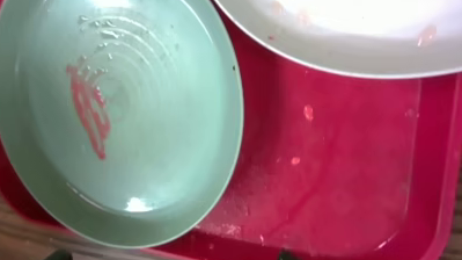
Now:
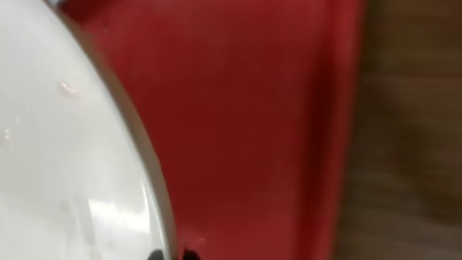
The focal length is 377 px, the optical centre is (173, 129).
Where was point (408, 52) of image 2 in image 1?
out of view
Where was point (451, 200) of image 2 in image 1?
out of view
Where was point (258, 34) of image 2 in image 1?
out of view
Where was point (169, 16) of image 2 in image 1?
out of view
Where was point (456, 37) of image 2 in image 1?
out of view
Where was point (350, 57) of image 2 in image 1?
out of view
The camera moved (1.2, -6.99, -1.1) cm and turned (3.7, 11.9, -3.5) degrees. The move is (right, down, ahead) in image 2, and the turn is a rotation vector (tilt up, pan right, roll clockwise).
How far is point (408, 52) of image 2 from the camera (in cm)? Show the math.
In image 1: out of view, so can't triangulate
Depth ≈ 16.7 cm
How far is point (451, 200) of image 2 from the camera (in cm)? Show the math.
In image 1: out of view, so can't triangulate
Depth ≈ 16.9 cm
